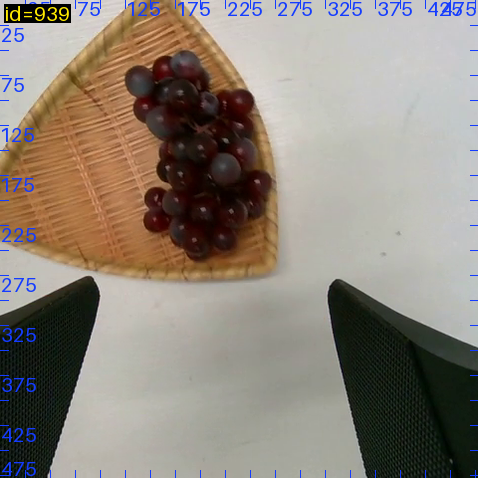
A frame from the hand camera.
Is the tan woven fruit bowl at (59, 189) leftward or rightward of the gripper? Left, no doubt.
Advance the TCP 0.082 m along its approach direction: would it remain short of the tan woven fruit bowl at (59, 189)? yes
